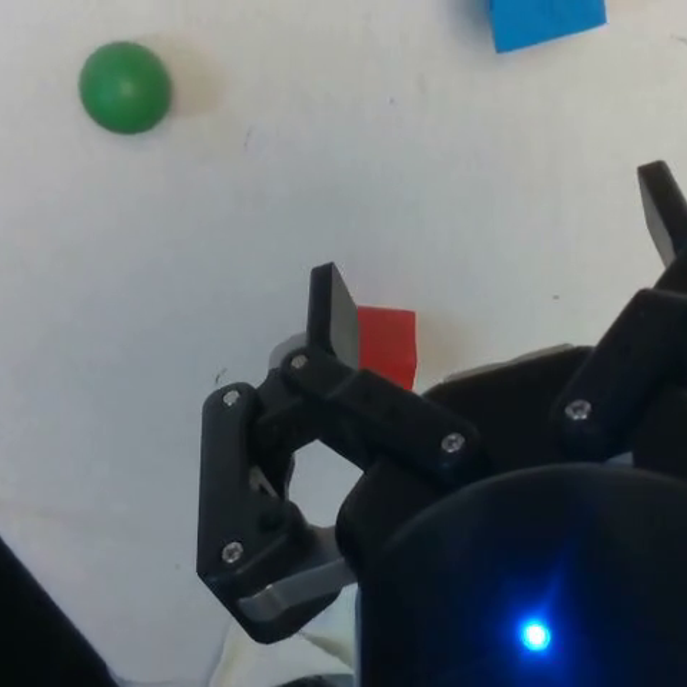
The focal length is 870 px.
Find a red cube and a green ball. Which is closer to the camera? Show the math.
Red cube: at (388, 345), depth ≈ 51.4 cm
Green ball: at (125, 86), depth ≈ 41.3 cm
Compare the depths: 41.3 < 51.4
Answer: green ball
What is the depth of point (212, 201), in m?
0.50
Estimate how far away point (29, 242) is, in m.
0.52
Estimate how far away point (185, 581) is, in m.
0.73
